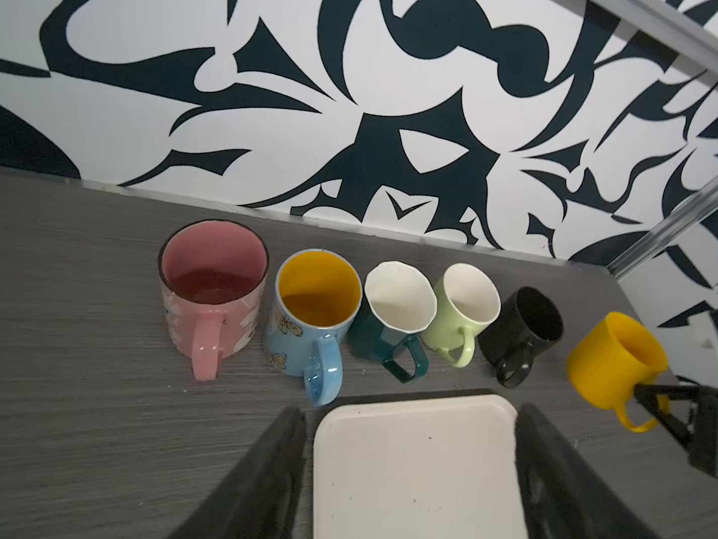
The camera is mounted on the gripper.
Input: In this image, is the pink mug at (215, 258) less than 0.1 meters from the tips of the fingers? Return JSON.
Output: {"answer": false}
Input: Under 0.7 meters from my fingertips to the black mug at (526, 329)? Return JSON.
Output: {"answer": true}
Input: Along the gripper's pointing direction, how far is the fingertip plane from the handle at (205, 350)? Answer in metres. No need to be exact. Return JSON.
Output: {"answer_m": 0.14}
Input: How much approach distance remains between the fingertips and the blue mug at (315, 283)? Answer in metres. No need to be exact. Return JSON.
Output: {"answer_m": 0.26}
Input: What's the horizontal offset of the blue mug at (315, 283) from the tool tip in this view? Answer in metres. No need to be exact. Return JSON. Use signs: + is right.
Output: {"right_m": -0.10}
